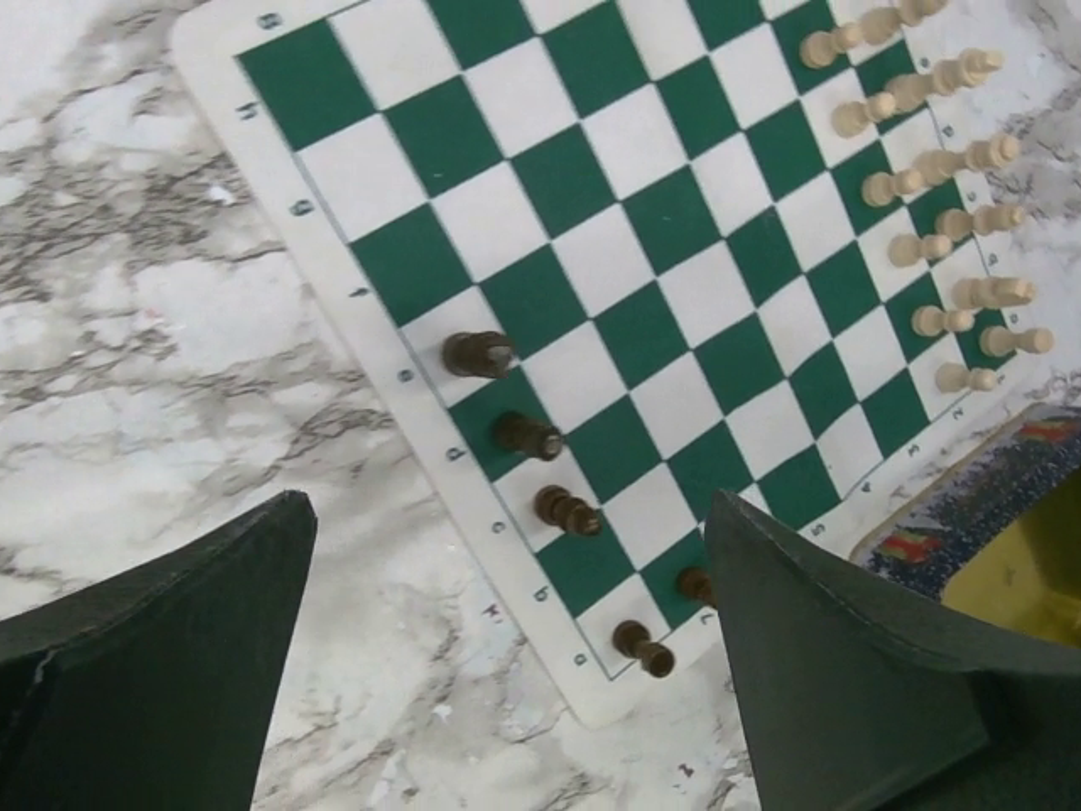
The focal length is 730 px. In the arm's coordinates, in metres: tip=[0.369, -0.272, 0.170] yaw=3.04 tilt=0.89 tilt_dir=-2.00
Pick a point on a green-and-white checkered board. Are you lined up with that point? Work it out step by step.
Green-and-white checkered board: at (558, 173)
Where the gripper would land if lowered straight down: (378, 445)
Gap right in the image ≈ 0.074 m
Gap up in the image ≈ 0.112 m
Image right, in the arm's axes = (cos(yaw), sin(yaw)) = (cos(3.04), sin(3.04)) = (-0.995, 0.101)
Image up, in the arm's axes = (-sin(yaw), cos(yaw)) = (-0.101, -0.995)
Move = gap right · image right + gap up · image up = 0.074 · (-0.995, 0.101) + 0.112 · (-0.101, -0.995) = (-0.085, -0.104) m
Target = tip + move = (0.369, -0.272) + (-0.085, -0.104) = (0.284, -0.376) m
Distance to move = √((-0.085)² + (-0.104)²) = 0.134 m
Lined up (within 0.02 m)? 0.134 ≥ 0.02, so no
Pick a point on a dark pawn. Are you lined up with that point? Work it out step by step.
Dark pawn: at (632, 641)
Where the gripper would land if lowered straight down: (378, 445)
Gap right in the image ≈ 0.112 m
Gap up in the image ≈ -0.093 m
Image right, in the arm's axes = (cos(yaw), sin(yaw)) = (cos(3.04), sin(3.04)) = (-0.995, 0.101)
Image up, in the arm's axes = (-sin(yaw), cos(yaw)) = (-0.101, -0.995)
Move = gap right · image right + gap up · image up = 0.112 · (-0.995, 0.101) + (-0.093) · (-0.101, -0.995) = (-0.102, 0.104) m
Target = tip + move = (0.369, -0.272) + (-0.102, 0.104) = (0.267, -0.168) m
Distance to move = √((-0.102)² + 0.104²) = 0.146 m
Lined up (within 0.02 m)? 0.146 ≥ 0.02, so no
